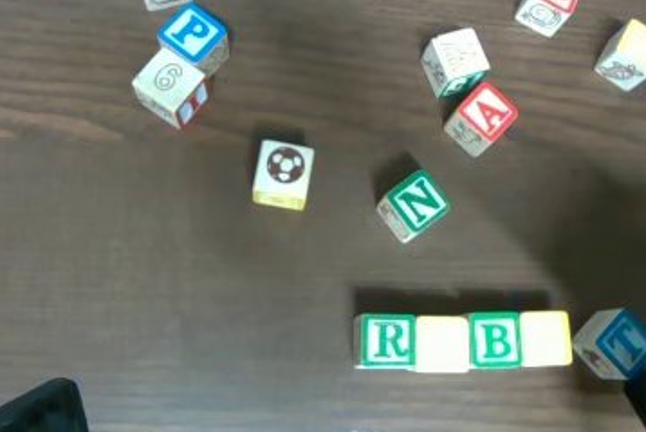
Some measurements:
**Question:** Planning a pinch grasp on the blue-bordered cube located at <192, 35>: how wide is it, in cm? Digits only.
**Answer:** 3.7

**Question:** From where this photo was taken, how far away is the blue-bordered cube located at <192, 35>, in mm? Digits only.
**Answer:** 339

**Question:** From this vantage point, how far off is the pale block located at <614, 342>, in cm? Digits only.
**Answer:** 32.8

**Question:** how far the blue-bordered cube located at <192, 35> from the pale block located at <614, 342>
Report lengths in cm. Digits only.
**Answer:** 29.8

